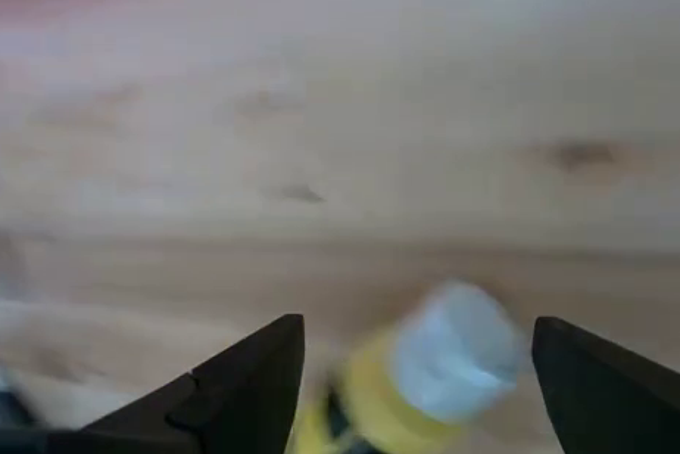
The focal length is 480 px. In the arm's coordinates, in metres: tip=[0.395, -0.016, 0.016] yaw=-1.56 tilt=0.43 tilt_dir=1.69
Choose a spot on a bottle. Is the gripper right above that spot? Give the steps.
Bottle: pixel (402, 413)
Going straight down, the gripper lands at: (453, 289)
Gap right in the picture ~ -0.002 m
Gap up in the picture ~ -0.021 m
Picture right, in the arm's axes = (cos(yaw), sin(yaw)) = (cos(-1.56), sin(-1.56)) = (0.011, -1.000)
Picture up, in the arm's axes = (-sin(yaw), cos(yaw)) = (1.000, 0.011)
Move = gap right * picture right + gap up * picture up = -0.002 * (0.011, -1.000) + (-0.021) * (1.000, 0.011) = (-0.021, 0.002) m
New position = tip + move = (0.395, -0.016) + (-0.021, 0.002) = (0.374, -0.014) m
Length of the move = sqrt((-0.021)**2 + 0.002**2) = 0.021 m
Lined up (within 0.02 m)? 0.021 >= 0.02, so no
